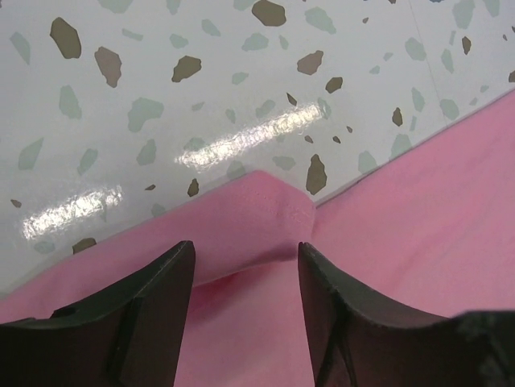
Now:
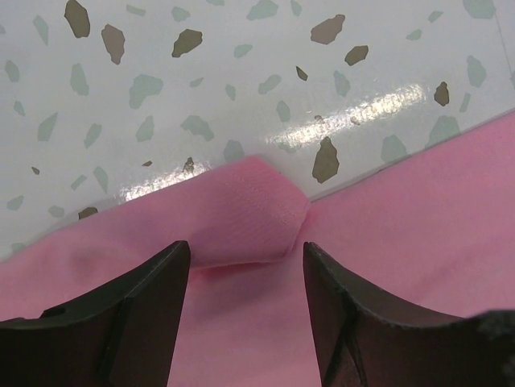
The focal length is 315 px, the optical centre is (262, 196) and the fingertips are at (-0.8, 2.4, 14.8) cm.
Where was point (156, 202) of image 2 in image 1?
[161, 225]
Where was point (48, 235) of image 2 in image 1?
[41, 274]
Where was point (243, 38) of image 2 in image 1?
[239, 66]
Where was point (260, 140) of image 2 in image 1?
[259, 159]
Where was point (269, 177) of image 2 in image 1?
[277, 187]
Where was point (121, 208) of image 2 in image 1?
[123, 235]
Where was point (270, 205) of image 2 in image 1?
[282, 209]
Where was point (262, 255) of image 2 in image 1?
[274, 257]
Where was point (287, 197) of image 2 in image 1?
[297, 200]
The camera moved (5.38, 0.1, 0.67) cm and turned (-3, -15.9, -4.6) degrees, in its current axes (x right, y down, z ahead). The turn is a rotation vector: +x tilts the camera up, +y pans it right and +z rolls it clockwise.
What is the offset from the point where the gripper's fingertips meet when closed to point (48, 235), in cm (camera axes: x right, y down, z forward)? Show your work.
Same point in image 1: (41, 274)
Lens distortion: small
Without the rotation = (41, 274) rotated by (3, 15.9, 4.6) degrees = (150, 235)
Shift in x = 150 - 48 = 102 px
Pixels from centre = 150 - 262 = -112 px
Depth = (focal length · move right - pixels from centre · move ahead) / shift = (315 · 5.38 - (-112) · 0.67) / 102 = (1694.7 - (-75.04)) / 102 = 1769.74 / 102 = 17.4 cm
Right of the camera ≈ -12.0 cm
Down from the camera ≈ 2.2 cm
From the fingertips = (right, down, depth) - fingertips = (-12.0, 2.2, 17.4) - (-0.8, 2.4, 14.8) = (-11.2, -0.2, 2.6) cm
Would the fingertips close on that exact spot? no
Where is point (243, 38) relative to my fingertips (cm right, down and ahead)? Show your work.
Same point in image 1: (239, 66)
Lens distortion: small
Without the rotation = (239, 66) rotated by (3, 15.9, 4.6) degrees = (340, 45)
Shift in x = 340 - 243 = 97 px
Pixels from centre = 340 - 262 = 78 px
Depth = (focal length · move right - pixels from centre · move ahead) / shift = (315 · 5.38 - 78 · 0.67) / 97 = (1694.7 - 52.26) / 97 = 1642.44 / 97 = 16.9 cm
Right of the camera = (x - centre x) · depth / focal length = (243 - 262) · 16.9 / 315 = -1.0 cm
Down from the camera = (y - centre y) · depth / focal length = (38 - 196) · 16.9 / 315 = -8.5 cm
From the fingertips = (right, down, depth) - fingertips = (-1.0, -8.5, 16.9) - (-0.8, 2.4, 14.8) = (-0.2, -10.9, 2.1) cm
Would the fingertips close on that exact spot? no
